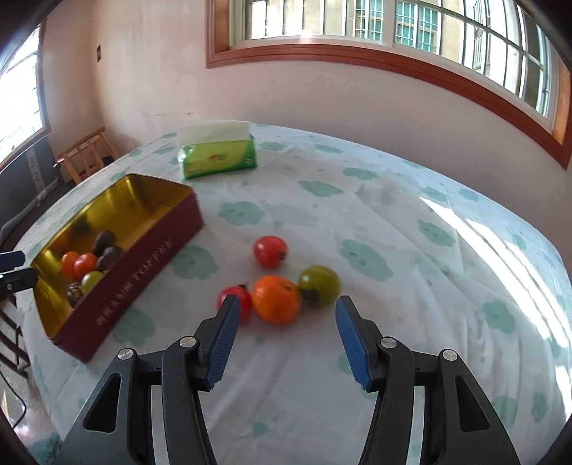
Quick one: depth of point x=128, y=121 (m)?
~1.334 meters.

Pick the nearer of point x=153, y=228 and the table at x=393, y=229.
Point x=153, y=228.

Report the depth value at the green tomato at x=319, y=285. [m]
~0.171 meters.

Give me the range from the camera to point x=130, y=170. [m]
~0.400 meters.

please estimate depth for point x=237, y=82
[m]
~0.740 meters.

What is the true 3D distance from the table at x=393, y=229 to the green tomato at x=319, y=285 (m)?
~0.157 meters.

